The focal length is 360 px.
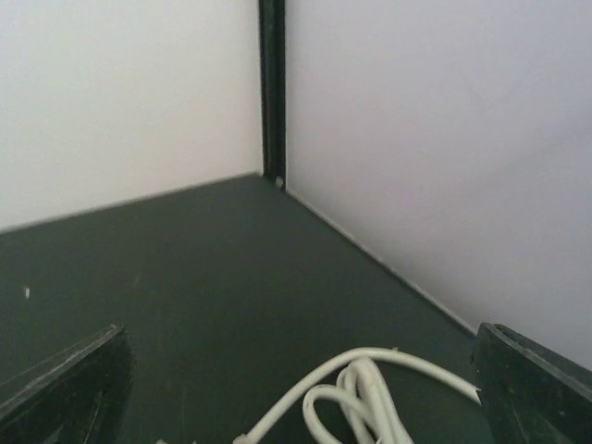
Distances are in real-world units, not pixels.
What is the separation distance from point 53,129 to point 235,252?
0.898 ft

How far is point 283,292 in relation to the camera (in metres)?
0.339

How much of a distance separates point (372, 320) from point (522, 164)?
0.170 meters

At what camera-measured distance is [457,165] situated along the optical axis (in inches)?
12.54

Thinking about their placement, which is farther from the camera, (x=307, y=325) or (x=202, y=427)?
(x=307, y=325)

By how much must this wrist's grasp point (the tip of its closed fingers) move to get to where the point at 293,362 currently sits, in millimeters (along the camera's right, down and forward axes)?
(-2, 72, 177)

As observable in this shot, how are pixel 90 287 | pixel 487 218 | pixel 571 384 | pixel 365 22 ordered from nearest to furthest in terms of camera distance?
pixel 571 384, pixel 487 218, pixel 90 287, pixel 365 22

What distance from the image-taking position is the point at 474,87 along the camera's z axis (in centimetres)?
28.8

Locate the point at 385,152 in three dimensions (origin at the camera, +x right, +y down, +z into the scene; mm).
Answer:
(100, -77, 390)

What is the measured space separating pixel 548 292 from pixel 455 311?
9.6 cm

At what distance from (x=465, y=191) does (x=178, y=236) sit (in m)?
0.307

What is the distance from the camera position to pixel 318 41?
0.439 meters

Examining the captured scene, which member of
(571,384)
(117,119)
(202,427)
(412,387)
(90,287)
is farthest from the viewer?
(117,119)

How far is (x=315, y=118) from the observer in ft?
1.596

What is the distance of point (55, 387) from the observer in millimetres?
67

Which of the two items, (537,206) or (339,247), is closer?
(537,206)

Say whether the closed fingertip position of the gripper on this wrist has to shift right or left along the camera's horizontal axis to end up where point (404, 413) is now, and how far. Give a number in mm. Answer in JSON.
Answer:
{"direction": "right", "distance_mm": 72}

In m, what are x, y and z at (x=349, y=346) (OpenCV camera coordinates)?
(0.045, 0.097, 0.285)

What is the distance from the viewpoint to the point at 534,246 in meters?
0.278

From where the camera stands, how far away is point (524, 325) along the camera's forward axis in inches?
11.80

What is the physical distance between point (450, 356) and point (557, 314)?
87 millimetres

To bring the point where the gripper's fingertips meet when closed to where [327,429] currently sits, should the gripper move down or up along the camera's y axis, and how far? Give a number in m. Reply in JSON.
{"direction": "down", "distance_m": 0.098}

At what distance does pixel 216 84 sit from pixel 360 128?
225 mm

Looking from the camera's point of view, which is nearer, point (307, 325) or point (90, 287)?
point (307, 325)

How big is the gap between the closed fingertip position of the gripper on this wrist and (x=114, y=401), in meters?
0.047

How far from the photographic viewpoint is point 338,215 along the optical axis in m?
0.497

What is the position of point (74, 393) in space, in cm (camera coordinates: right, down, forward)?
(-4.3, 3.4, 7.1)
